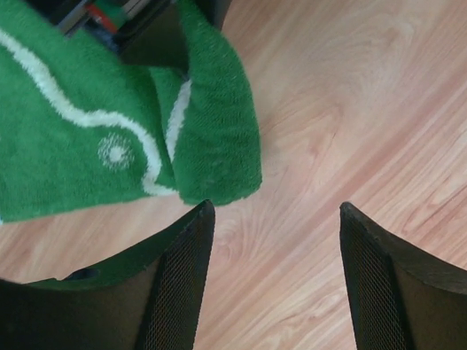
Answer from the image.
[INFO] the green towel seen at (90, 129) separation from fingertips (centimeters): 11.3
